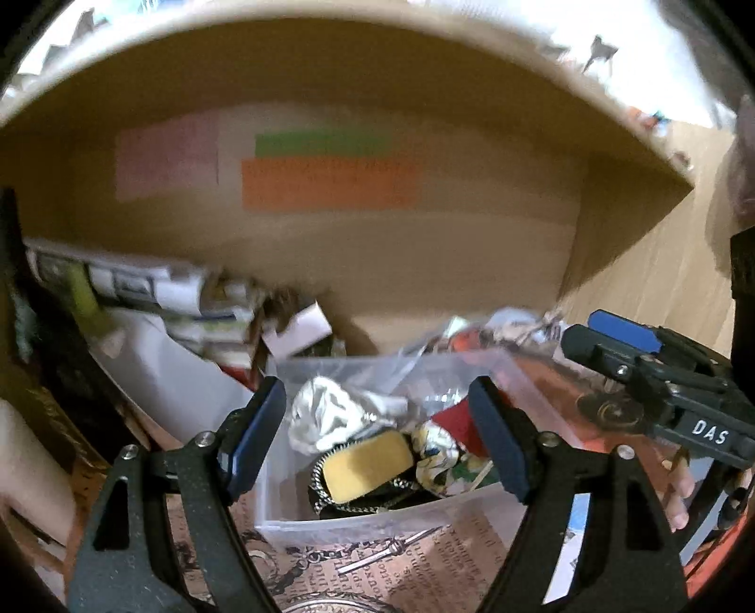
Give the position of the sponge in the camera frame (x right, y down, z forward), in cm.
(-0.5, 11.1, 17.9)
